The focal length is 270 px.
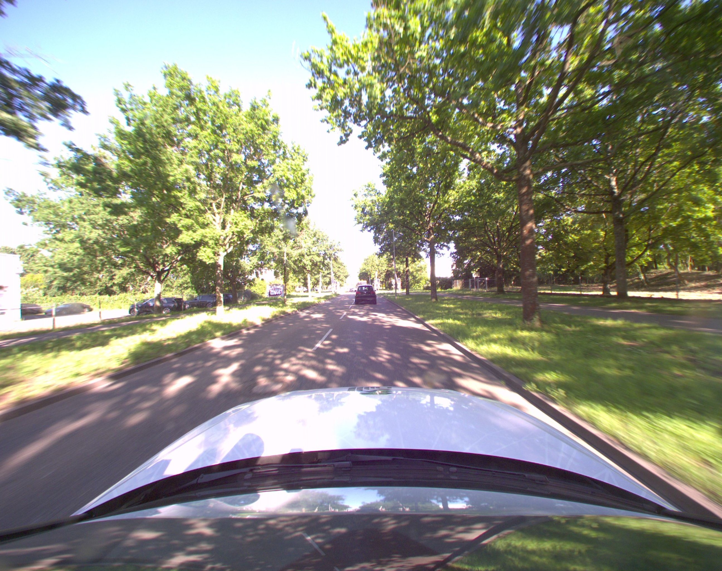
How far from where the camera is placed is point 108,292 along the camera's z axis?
48215 millimetres

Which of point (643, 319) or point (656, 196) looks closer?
point (643, 319)

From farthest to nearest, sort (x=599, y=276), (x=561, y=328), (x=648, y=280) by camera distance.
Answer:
(x=648, y=280), (x=599, y=276), (x=561, y=328)

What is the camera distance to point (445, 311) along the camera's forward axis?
13.4 metres

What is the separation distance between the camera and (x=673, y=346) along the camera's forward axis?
520cm

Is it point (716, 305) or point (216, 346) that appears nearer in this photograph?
point (216, 346)

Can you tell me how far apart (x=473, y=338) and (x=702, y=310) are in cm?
920

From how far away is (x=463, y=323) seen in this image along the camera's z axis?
30.2 feet

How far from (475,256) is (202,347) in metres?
31.2

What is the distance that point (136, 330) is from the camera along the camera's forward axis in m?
10.2

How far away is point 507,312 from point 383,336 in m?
6.64

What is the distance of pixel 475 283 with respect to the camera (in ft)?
144

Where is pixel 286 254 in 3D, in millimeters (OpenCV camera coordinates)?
(-7648, -2739, 25948)

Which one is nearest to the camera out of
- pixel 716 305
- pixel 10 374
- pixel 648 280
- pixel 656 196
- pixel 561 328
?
pixel 10 374

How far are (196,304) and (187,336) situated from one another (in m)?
24.8

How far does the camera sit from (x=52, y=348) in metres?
7.47

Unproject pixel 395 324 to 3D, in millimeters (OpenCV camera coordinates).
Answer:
(1157, 1569, 10592)

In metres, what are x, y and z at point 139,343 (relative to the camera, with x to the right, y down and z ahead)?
(-6.25, 1.61, 7.45)

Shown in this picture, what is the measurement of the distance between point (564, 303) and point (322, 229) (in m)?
29.8

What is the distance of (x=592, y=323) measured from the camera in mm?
7767

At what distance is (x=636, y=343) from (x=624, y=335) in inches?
23.9

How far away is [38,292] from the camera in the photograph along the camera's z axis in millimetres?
41877

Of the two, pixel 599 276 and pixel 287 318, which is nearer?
pixel 287 318
